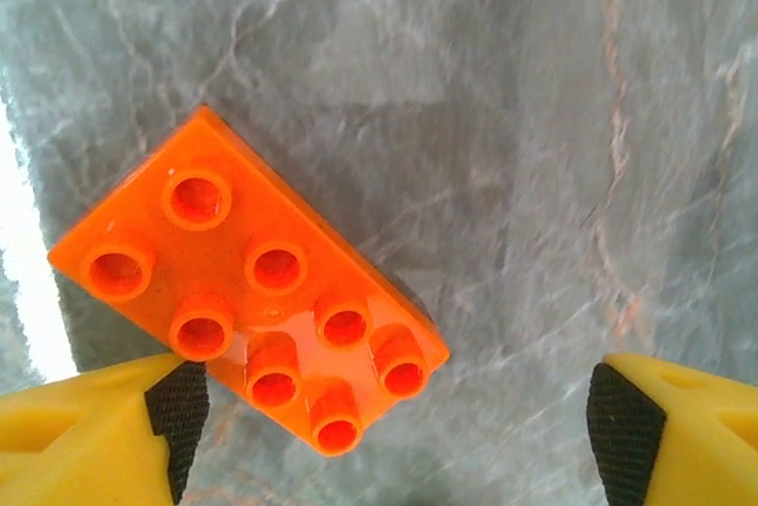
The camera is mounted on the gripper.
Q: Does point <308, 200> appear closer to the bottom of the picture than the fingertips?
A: no
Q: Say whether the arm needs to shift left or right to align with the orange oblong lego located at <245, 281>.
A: left
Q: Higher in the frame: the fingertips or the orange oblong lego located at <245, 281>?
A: the orange oblong lego located at <245, 281>
